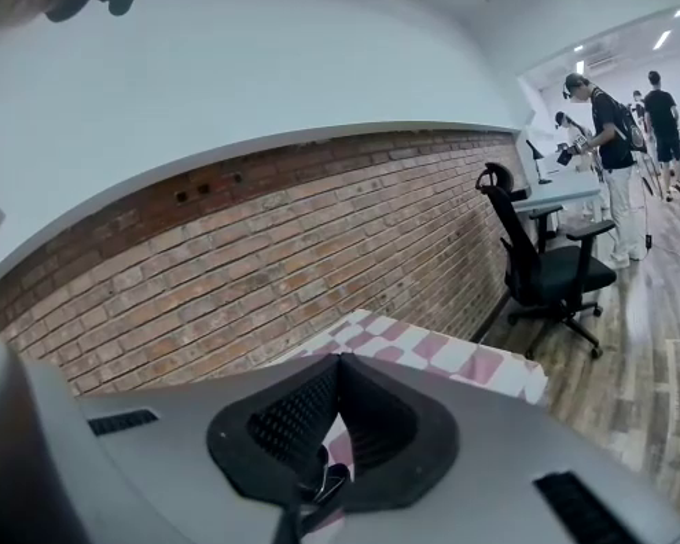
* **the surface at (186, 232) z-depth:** 22.1 in.
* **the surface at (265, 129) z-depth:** 20.7 in.
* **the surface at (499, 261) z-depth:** 54.9 in.
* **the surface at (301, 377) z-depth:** 3.4 in.
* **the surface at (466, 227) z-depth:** 46.0 in.
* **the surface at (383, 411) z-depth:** 2.9 in.
